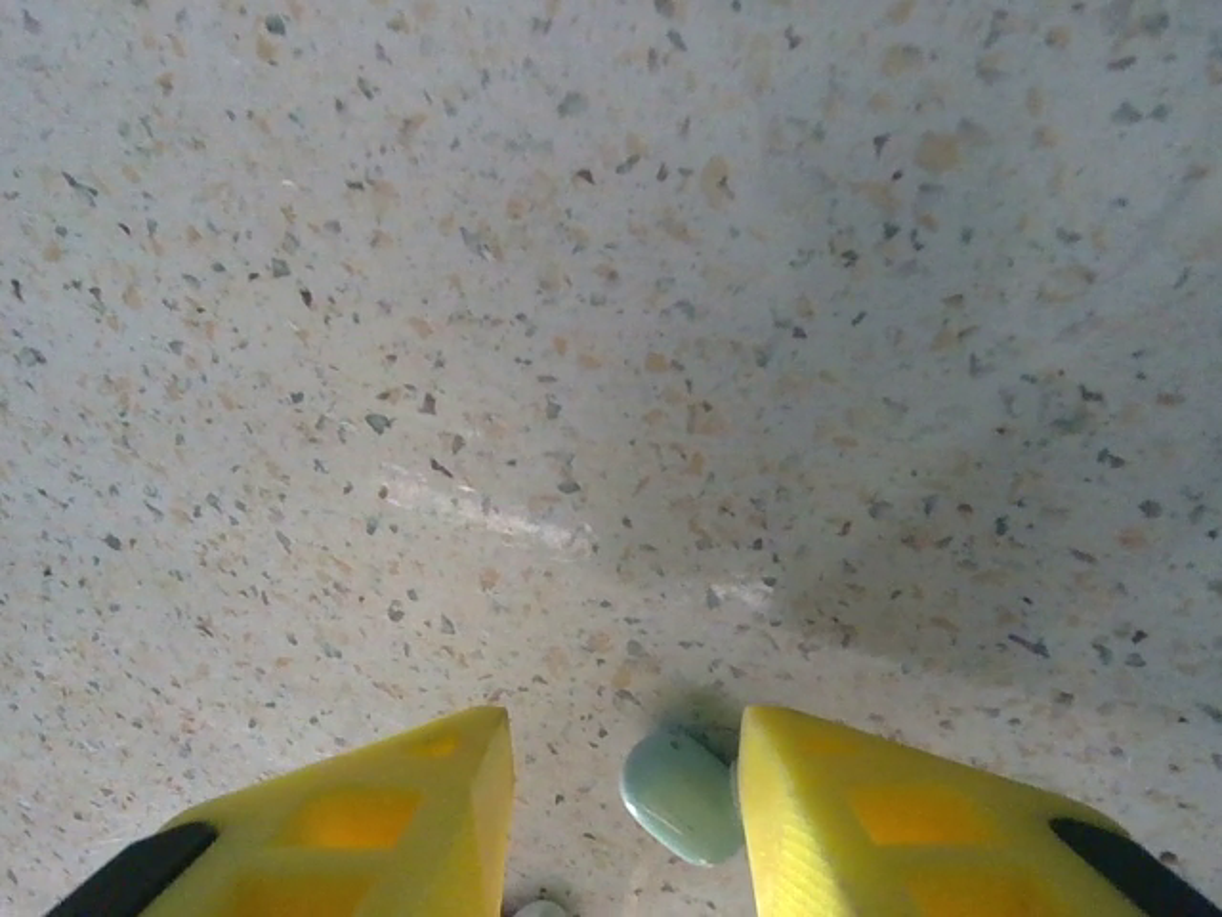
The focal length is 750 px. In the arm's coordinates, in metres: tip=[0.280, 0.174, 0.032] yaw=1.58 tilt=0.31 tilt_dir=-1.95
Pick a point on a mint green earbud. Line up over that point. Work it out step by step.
Mint green earbud: pixel (682, 793)
Spot straight below the gripper: (666, 646)
Error right in the picture ≈ 0.005 m
Error up in the picture ≈ -0.020 m
Picture right, in the arm's axes = (cos(yaw), sin(yaw)) = (cos(1.58), sin(1.58)) = (-0.009, 1.000)
Picture up, in the arm's axes = (-sin(yaw), cos(yaw)) = (-1.000, -0.009)
Move = error right × picture right + error up × picture up = 0.005 × (-0.009, 1.000) + (-0.020) × (-1.000, -0.009) = (0.020, 0.005) m
Target = tip + move = (0.280, 0.174) + (0.020, 0.005) = (0.300, 0.179) m
Distance to move = √(0.020² + 0.005²) = 0.021 m
Already lined up (within 0.02 m)? 0.021 ≥ 0.02, so no
